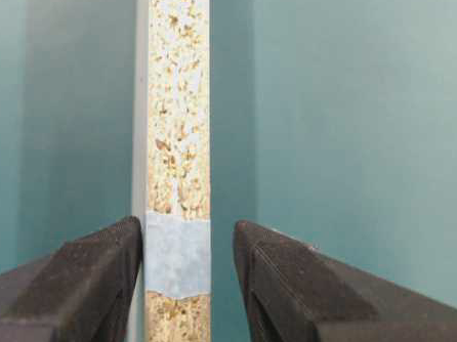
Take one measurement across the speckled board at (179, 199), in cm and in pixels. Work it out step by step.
Real size ≈ 1.4 cm
Opposite edges: (148, 199), (209, 199)
Apparent size = 209 - 148 = 61 px
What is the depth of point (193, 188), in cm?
15.0
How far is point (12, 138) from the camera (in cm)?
20.0
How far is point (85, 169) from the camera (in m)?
0.200
